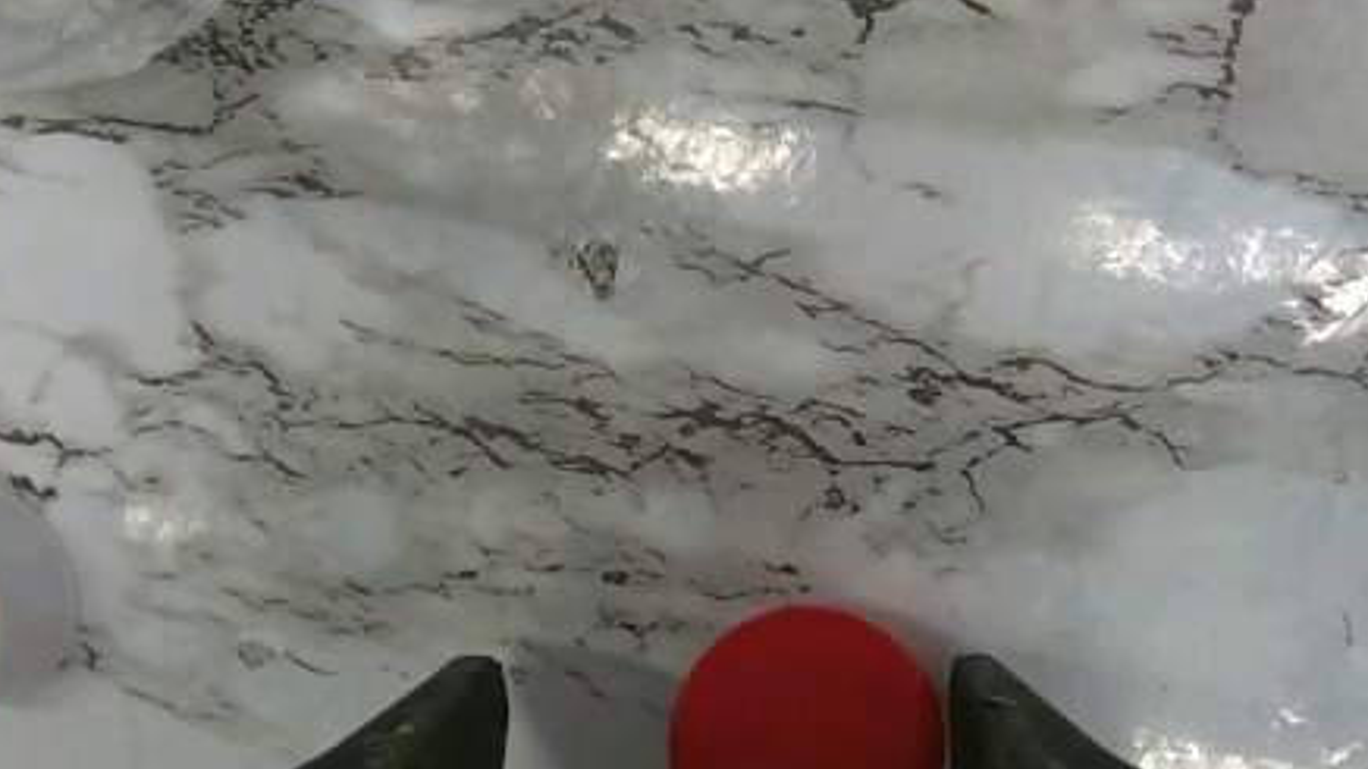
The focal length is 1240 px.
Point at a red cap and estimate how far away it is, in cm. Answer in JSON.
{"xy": [804, 732], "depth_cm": 14.1}
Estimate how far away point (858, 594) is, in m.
0.152
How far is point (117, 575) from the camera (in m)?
0.164
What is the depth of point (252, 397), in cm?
15.7
